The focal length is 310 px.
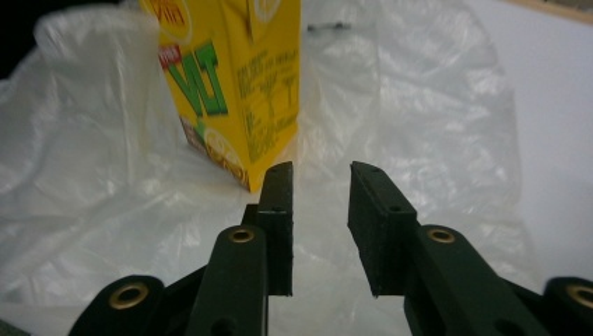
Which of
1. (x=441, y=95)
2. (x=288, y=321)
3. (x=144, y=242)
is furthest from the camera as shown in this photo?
(x=441, y=95)

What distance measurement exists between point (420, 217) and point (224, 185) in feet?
0.357

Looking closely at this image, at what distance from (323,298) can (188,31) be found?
127 millimetres

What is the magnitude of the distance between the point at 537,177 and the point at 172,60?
21.3 centimetres

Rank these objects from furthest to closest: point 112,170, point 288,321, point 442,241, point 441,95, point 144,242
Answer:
point 441,95 → point 112,170 → point 144,242 → point 288,321 → point 442,241

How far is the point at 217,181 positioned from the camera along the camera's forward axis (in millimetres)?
178

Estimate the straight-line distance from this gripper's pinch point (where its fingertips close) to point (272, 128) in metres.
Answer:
0.055

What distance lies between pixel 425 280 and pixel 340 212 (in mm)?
100

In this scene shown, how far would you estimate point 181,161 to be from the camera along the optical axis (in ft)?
0.613

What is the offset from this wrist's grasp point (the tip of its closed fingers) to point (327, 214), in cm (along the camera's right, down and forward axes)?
(0.8, 1.8, 4.7)

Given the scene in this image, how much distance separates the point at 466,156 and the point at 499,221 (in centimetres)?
4.6

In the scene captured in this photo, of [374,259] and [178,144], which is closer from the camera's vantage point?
[374,259]

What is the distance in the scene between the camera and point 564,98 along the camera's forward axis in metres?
0.230

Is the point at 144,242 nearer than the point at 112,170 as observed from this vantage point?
Yes

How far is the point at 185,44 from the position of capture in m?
0.129

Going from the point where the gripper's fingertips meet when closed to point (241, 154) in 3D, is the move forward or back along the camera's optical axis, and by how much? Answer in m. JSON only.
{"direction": "forward", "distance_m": 0.042}

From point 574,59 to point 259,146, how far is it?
0.299 meters

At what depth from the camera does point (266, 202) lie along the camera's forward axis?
8.2 centimetres

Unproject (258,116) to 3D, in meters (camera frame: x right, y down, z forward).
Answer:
(-0.018, -0.024, 0.143)

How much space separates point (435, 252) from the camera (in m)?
0.063

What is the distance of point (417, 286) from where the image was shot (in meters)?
0.069

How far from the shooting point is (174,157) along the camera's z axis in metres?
0.189

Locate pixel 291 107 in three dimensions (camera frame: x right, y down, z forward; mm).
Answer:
(-2, -32, 159)

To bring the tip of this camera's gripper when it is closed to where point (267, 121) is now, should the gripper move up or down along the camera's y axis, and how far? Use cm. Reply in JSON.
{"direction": "up", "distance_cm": 2.9}

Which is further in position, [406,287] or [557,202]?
[557,202]

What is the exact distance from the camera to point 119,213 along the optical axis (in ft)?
0.532

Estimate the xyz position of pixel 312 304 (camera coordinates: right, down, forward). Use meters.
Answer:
(0.007, 0.060, 0.134)
